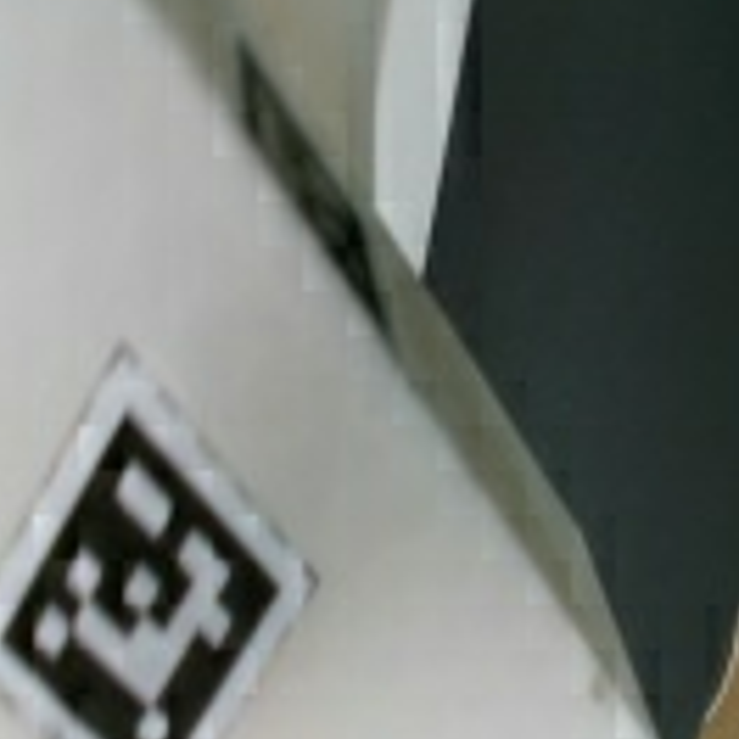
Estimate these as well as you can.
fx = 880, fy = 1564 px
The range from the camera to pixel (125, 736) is 9 cm.
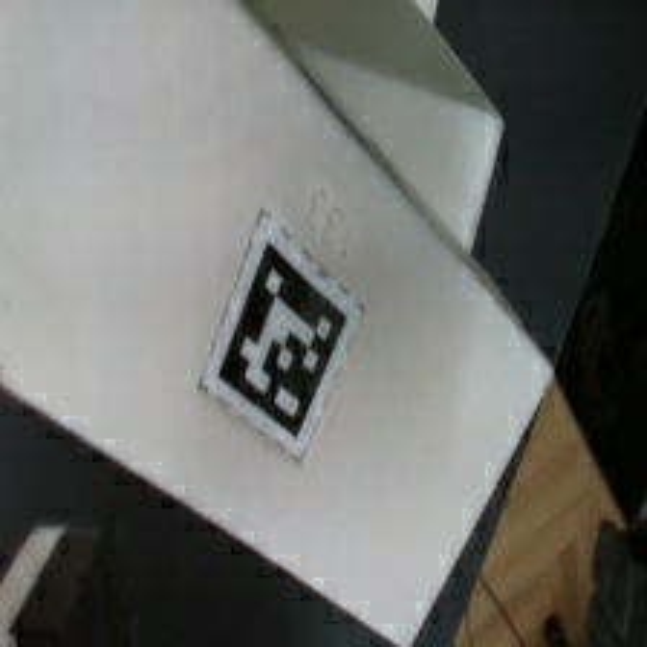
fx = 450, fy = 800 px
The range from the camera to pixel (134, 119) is 8 cm.
